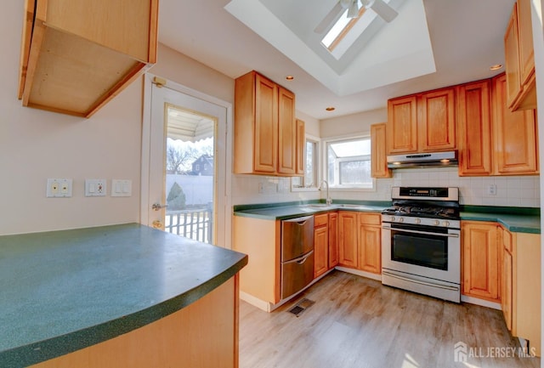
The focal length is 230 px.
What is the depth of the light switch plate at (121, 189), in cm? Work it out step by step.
Opposite edges: (111, 187), (132, 187)
True size ~ 15.0 cm
Size in pixels = 132 - 111 = 21 px
Depth = focal length * true size / size in pixels = 230 * 15.0 / 21 = 164.3 cm
